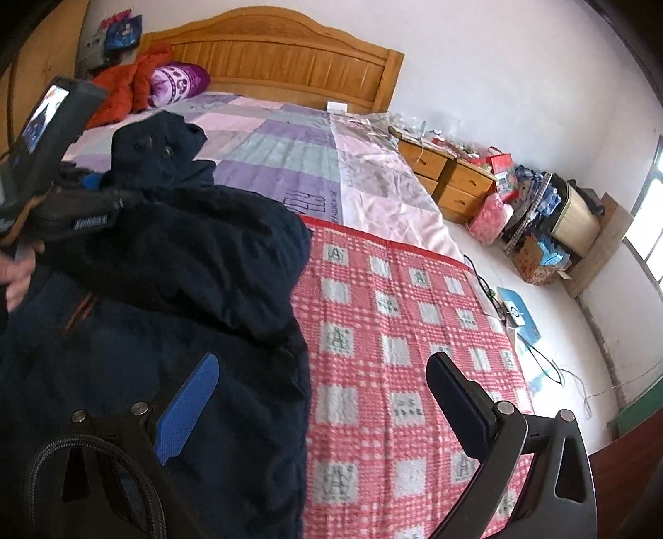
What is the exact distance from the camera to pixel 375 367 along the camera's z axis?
286 millimetres

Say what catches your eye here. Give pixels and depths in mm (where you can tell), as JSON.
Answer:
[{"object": "dark coat", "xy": [174, 265], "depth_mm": 229}, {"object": "wooden headboard", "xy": [273, 54]}, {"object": "window", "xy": [646, 215]}, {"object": "white wall", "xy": [518, 74]}]

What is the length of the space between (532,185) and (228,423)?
8.355 ft

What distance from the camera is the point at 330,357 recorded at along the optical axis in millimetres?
279

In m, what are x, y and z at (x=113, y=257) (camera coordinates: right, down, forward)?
(-0.243, -0.028, 0.219)

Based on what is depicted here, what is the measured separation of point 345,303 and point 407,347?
0.344 feet

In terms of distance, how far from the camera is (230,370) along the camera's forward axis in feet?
0.652

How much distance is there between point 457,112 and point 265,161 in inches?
69.47

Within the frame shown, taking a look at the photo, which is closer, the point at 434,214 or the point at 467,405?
the point at 467,405

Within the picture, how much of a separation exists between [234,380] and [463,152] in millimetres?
2041

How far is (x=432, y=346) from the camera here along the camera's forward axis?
336 millimetres

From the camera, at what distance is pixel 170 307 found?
218mm

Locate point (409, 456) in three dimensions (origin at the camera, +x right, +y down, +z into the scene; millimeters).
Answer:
(91, 185, 215)

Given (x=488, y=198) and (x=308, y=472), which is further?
(x=488, y=198)

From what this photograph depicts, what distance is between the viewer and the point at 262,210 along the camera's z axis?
299mm

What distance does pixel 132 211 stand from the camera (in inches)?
9.90

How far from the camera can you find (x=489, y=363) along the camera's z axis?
13.44 inches

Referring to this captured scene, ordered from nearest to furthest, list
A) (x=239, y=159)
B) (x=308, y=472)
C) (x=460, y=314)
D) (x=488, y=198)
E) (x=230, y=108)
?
(x=308, y=472) < (x=460, y=314) < (x=239, y=159) < (x=230, y=108) < (x=488, y=198)
